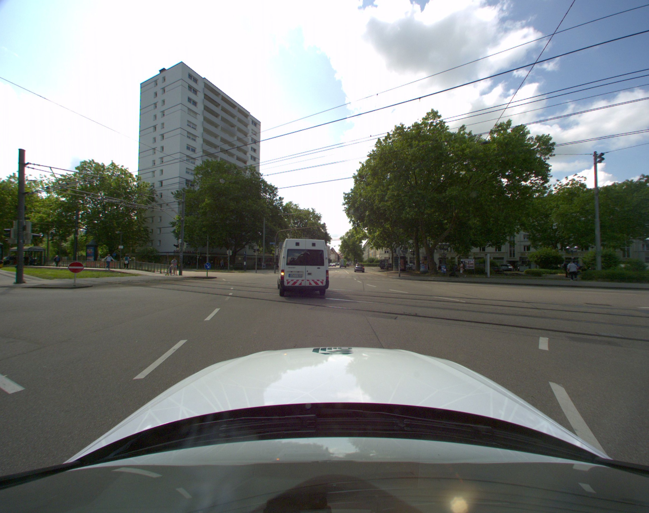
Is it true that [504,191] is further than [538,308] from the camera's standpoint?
Yes

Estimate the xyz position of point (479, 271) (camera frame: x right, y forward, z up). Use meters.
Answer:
(18.21, 29.42, -1.97)

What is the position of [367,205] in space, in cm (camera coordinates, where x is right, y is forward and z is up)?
(435, 2777, 557)

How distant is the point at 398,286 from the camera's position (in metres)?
14.4

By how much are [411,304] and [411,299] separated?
37.9 inches

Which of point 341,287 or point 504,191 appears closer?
point 341,287

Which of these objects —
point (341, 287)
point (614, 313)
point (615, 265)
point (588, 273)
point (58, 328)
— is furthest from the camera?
point (615, 265)

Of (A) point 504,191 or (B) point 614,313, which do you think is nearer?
(B) point 614,313

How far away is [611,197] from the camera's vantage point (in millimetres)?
42470

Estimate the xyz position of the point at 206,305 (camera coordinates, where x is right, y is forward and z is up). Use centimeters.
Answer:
(-406, 802, -164)

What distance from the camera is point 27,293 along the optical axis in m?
10.9

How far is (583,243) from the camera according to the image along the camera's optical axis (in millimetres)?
40767

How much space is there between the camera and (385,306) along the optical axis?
7.75 meters

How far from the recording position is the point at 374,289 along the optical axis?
12649 millimetres

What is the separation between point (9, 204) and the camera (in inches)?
1900

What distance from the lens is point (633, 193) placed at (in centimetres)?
4115

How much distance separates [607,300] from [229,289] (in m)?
16.2

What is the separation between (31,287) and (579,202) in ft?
214

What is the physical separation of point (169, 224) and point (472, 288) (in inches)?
2119

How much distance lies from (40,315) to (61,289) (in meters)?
7.86

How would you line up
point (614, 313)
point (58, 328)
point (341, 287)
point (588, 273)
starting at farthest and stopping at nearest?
point (588, 273)
point (341, 287)
point (614, 313)
point (58, 328)

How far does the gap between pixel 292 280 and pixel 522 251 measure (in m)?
78.1

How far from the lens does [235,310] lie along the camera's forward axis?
718 centimetres
